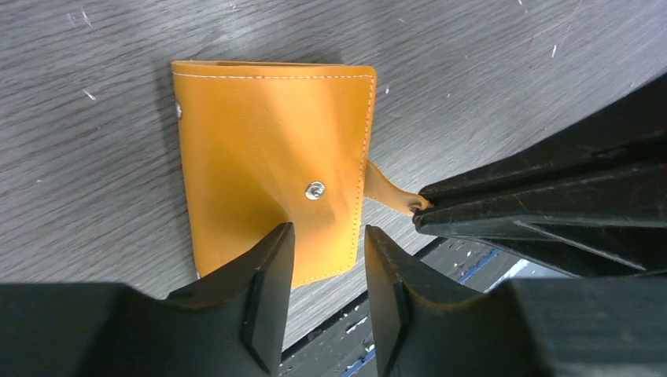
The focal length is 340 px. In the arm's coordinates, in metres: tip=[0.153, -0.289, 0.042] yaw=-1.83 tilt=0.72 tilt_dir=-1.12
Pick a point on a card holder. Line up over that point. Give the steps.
Card holder: pixel (267, 141)
Spot straight below the gripper: (319, 225)
Gap right in the picture ≈ -0.021 m
Gap up in the picture ≈ 0.042 m
Picture right, in the arm's axes = (cos(yaw), sin(yaw)) = (cos(-1.83), sin(-1.83)) = (-0.256, -0.967)
Picture up, in the arm's axes = (-sin(yaw), cos(yaw)) = (0.967, -0.256)
Move = gap right × picture right + gap up × picture up = -0.021 × (-0.256, -0.967) + 0.042 × (0.967, -0.256) = (0.046, 0.010) m
Target = tip + move = (0.153, -0.289) + (0.046, 0.010) = (0.199, -0.279) m
Distance to move = √(0.046² + 0.010²) = 0.047 m
Already lined up (within 0.02 m)? 0.047 ≥ 0.02, so no
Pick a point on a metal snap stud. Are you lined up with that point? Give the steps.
Metal snap stud: pixel (315, 189)
Spot straight below the gripper: (319, 225)
Gap right in the picture ≈ -0.002 m
Gap up in the picture ≈ 0.018 m
Picture right, in the arm's axes = (cos(yaw), sin(yaw)) = (cos(-1.83), sin(-1.83)) = (-0.256, -0.967)
Picture up, in the arm's axes = (-sin(yaw), cos(yaw)) = (0.967, -0.256)
Move = gap right × picture right + gap up × picture up = -0.002 × (-0.256, -0.967) + 0.018 × (0.967, -0.256) = (0.018, -0.003) m
Target = tip + move = (0.153, -0.289) + (0.018, -0.003) = (0.171, -0.292) m
Distance to move = √(0.018² + (-0.003)²) = 0.018 m
Lined up (within 0.02 m)? 0.018 < 0.02, so yes
